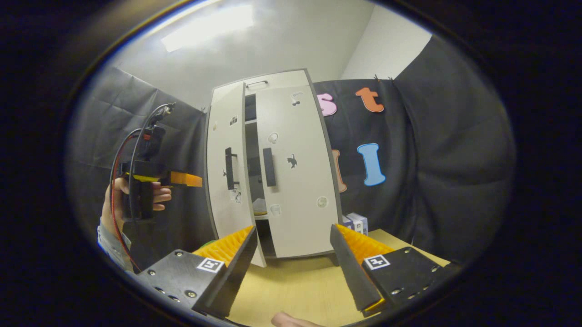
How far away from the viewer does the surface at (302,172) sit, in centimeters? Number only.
51.8
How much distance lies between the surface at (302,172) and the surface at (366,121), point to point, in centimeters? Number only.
74.9
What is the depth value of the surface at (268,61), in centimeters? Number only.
159.0
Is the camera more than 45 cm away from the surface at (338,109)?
yes
